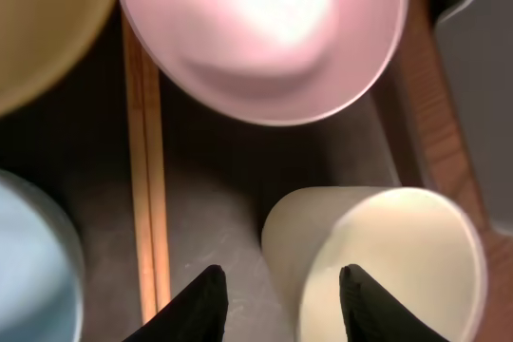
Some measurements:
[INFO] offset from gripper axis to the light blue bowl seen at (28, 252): left 117 mm, down 24 mm
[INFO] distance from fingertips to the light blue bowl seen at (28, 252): 126 mm
